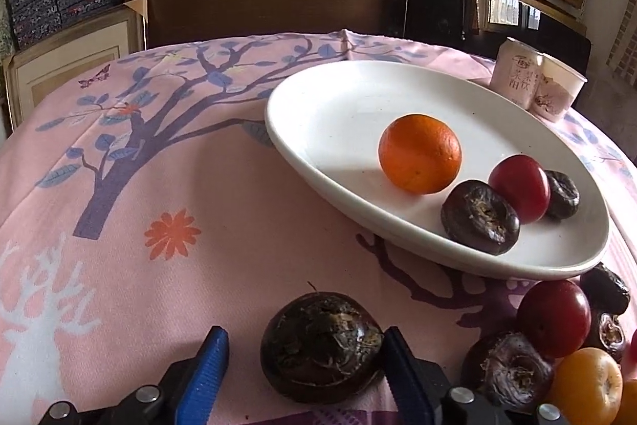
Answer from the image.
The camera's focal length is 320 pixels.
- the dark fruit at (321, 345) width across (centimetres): 4
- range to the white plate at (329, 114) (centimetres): 22
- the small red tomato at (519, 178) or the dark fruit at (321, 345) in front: dark fruit
